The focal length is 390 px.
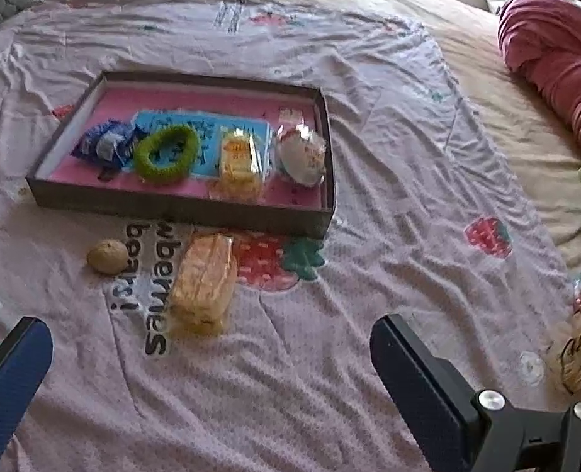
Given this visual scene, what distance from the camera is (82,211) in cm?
33.6

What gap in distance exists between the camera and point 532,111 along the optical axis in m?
0.66

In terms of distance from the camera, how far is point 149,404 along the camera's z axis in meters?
0.23

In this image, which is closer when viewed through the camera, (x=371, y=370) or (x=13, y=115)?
(x=371, y=370)

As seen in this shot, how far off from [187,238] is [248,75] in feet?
0.98

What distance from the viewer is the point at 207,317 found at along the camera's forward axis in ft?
0.86

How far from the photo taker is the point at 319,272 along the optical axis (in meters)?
0.33

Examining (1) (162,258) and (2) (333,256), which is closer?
(1) (162,258)

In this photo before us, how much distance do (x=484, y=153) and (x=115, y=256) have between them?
48.8cm

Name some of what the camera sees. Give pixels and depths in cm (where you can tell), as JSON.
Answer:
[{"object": "pink floor", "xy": [133, 186]}, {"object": "green ring", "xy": [167, 153]}, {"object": "yellow snack bar", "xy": [241, 160], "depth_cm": 36.7}, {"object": "blue packet", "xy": [104, 144], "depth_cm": 36.0}, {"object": "walnut", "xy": [109, 256], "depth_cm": 29.1}]

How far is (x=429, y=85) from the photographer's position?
0.60m

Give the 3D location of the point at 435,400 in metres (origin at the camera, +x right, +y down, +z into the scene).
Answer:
(0.036, 0.039, 0.082)

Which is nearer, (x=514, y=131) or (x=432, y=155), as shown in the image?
(x=432, y=155)

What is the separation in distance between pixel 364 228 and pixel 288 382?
17.8cm

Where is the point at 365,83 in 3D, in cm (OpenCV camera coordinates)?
(12.2, -22.8, 55.2)

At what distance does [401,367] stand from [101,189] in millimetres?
307

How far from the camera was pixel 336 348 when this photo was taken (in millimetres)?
280

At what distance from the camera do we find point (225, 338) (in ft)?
0.89
